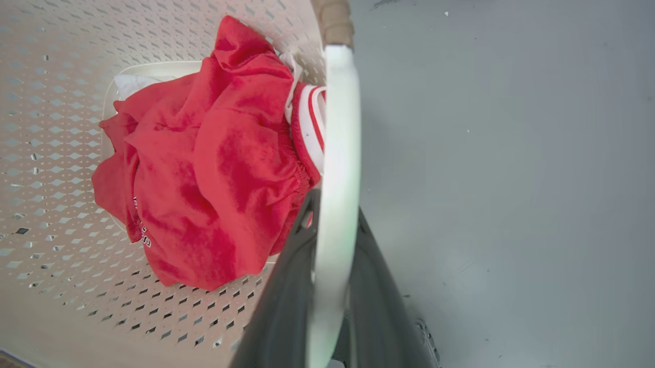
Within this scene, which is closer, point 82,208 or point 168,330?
point 168,330

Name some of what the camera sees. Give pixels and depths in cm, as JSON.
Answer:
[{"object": "jersey", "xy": [215, 163], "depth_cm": 16.0}, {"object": "perforated wall", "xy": [50, 77], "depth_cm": 21.2}]

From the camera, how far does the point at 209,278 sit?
7.51 inches

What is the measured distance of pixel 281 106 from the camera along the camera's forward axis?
0.595 ft

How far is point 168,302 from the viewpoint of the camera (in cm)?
19.0

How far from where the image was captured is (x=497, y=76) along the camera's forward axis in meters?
0.331

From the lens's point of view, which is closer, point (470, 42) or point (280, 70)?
point (280, 70)

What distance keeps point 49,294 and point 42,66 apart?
18.8 cm

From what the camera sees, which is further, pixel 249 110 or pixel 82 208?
pixel 82 208

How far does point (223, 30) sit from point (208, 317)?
0.207 metres

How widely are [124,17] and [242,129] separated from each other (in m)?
0.160

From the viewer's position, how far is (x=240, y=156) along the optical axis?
16.8 centimetres

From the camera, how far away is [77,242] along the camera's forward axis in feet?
0.722

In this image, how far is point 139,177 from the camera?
197 mm

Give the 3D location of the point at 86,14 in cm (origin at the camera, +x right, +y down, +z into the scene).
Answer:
(-19.9, -13.8, 20.1)

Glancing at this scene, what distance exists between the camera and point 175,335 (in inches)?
6.66

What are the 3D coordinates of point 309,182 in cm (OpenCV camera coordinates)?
(-1.2, 0.2, 18.7)

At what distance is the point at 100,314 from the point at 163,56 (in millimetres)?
226
